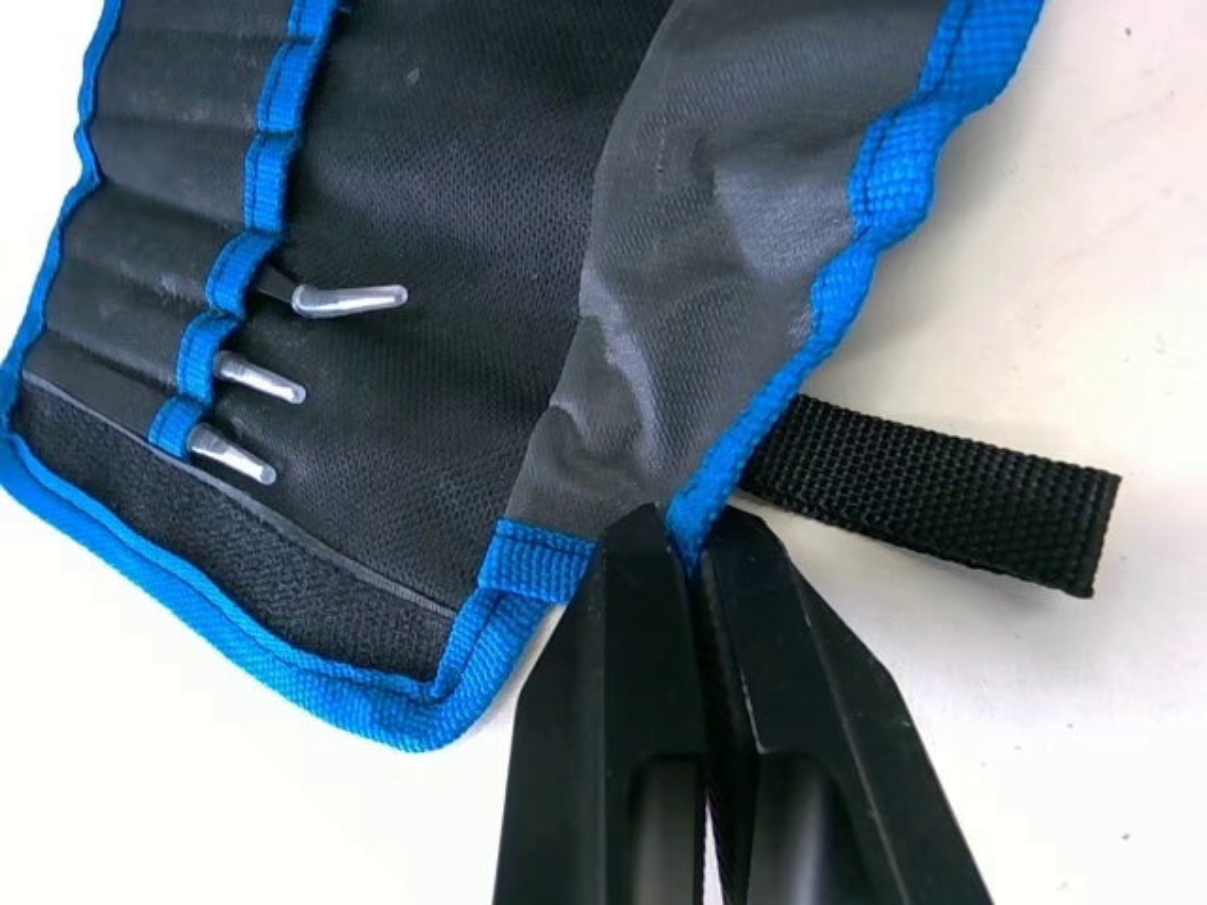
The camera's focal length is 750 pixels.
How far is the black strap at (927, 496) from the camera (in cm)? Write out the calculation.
True span ≈ 1.5 cm
Edge pixels: (913, 550), (944, 434)
Span in the image = √((944 − 913)² + (550 − 434)²) = 120 px
Distance = focal length × true span ÷ span in the image = 750 × 1.5 ÷ 120 = 9.4 cm
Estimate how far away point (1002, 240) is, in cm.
9.9
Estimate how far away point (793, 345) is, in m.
0.095
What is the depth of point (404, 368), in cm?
12.9
